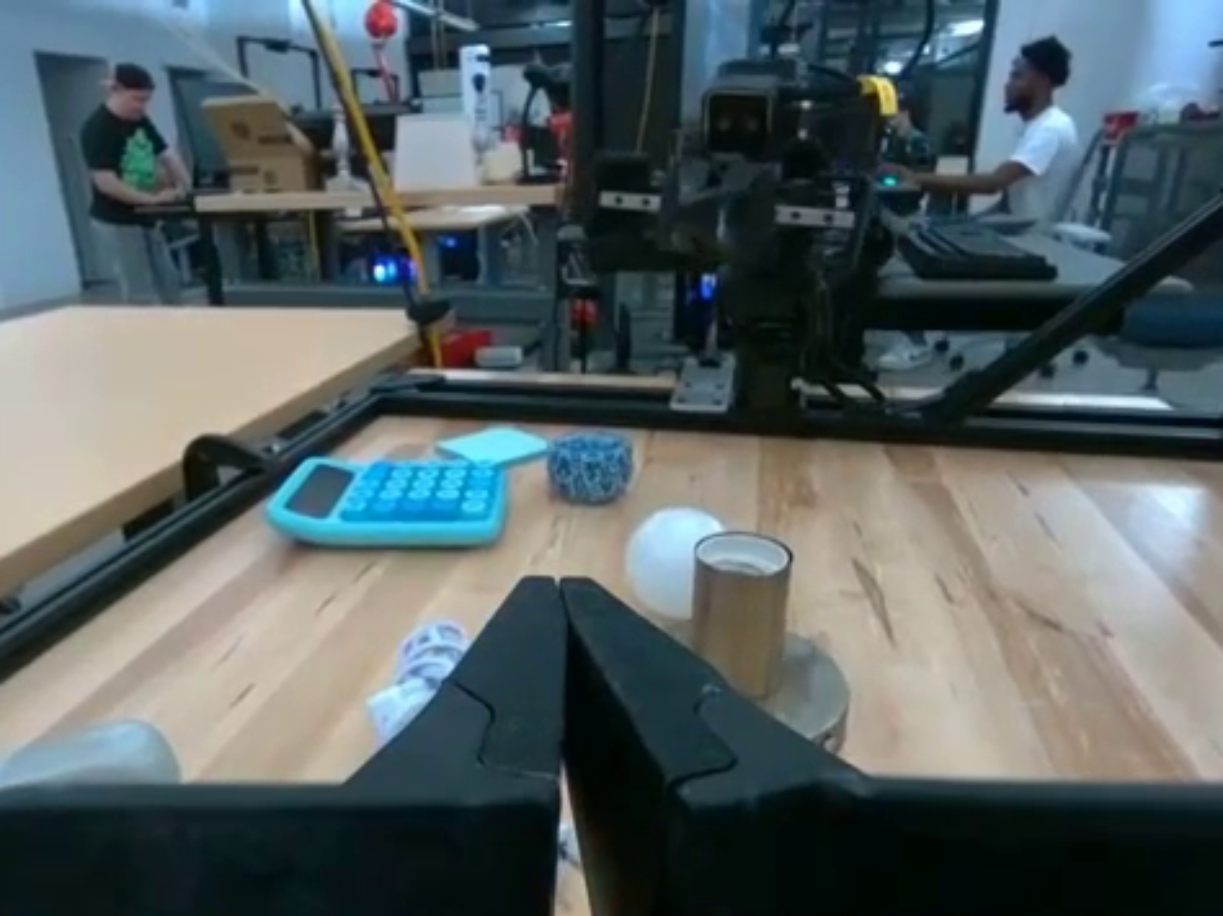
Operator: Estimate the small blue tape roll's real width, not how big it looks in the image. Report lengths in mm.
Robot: 57 millimetres
